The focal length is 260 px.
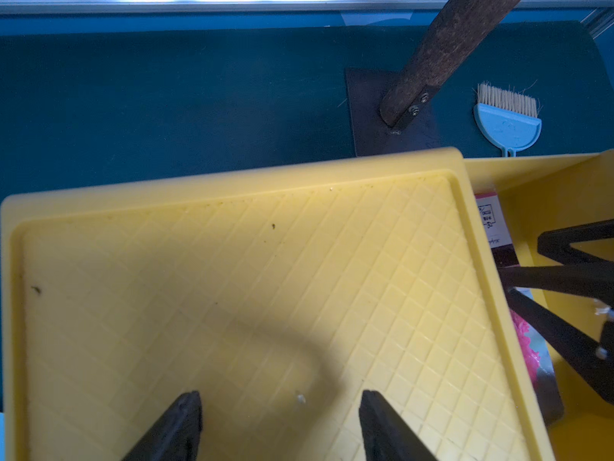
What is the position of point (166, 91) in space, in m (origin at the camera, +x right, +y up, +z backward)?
(-0.189, 0.174, -0.332)

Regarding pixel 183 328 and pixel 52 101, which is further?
pixel 52 101

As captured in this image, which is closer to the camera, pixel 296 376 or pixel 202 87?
pixel 296 376

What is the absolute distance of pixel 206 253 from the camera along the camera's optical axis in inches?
4.12

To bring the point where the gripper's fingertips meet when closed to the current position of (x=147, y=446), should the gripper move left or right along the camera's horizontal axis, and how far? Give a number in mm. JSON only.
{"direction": "left", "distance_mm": 32}

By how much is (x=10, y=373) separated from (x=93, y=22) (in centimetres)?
43.3

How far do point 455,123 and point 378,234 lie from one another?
0.404 meters

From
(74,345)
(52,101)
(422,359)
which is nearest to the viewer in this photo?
(74,345)

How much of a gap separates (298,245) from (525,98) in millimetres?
561

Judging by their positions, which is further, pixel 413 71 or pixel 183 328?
pixel 413 71

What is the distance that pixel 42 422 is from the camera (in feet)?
0.260

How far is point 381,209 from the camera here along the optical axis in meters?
0.127

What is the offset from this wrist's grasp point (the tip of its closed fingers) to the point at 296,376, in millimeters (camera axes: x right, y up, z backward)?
(5, -2, -9)

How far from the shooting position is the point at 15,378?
0.078 meters

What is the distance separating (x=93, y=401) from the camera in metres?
0.084

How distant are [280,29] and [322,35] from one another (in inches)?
2.57

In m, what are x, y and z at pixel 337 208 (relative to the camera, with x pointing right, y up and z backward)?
(0.014, 0.009, -0.122)

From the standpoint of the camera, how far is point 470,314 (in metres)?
0.125

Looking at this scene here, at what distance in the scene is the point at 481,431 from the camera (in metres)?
0.114

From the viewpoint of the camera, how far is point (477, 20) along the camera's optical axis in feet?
0.893

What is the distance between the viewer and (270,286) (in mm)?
108

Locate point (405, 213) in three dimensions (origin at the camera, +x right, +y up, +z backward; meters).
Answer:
(0.046, 0.008, -0.129)

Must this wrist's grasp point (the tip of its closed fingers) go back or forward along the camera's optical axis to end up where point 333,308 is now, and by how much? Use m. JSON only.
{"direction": "forward", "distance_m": 0.018}

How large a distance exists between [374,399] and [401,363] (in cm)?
3.4

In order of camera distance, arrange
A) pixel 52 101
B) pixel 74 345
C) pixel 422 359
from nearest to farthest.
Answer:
pixel 74 345
pixel 422 359
pixel 52 101

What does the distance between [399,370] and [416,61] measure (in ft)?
1.110

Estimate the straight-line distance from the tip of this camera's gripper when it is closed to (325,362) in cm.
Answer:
2.1
